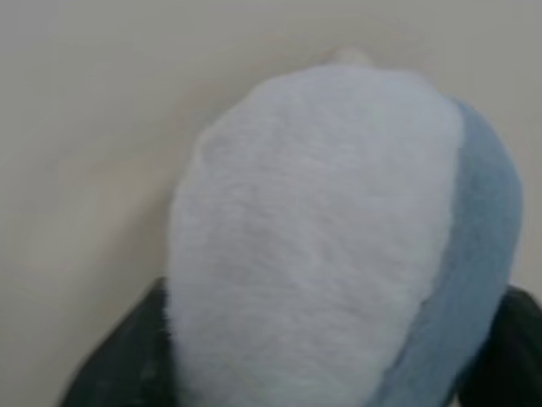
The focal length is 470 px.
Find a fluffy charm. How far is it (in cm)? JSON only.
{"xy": [347, 207], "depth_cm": 6.4}
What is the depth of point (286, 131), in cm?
6.9
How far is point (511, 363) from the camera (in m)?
0.07
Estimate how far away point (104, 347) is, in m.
0.07
